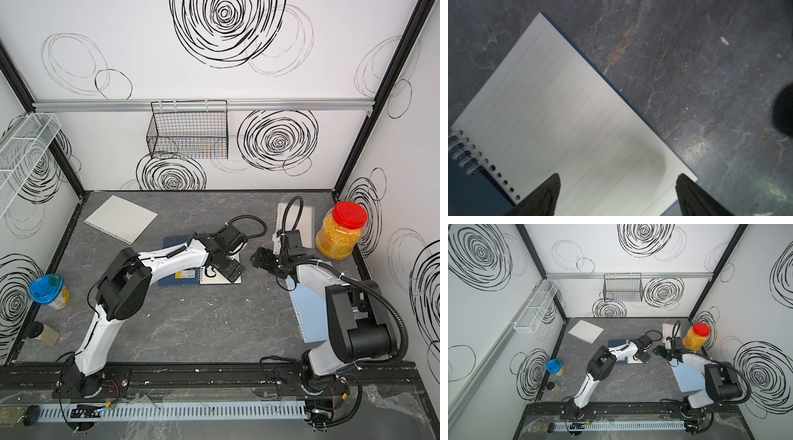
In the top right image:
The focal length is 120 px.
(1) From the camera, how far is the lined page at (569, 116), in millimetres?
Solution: Somewhere near 117 mm.
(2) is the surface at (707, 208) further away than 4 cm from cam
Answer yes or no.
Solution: Yes
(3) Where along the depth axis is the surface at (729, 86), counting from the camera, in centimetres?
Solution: 10.6 cm, roughly.
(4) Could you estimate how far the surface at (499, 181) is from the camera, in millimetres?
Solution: Roughly 127 mm from the viewpoint.
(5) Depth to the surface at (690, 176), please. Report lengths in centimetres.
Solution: It's 11.1 cm away.
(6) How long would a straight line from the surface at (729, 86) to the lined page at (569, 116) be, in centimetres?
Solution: 14.7 cm or so.
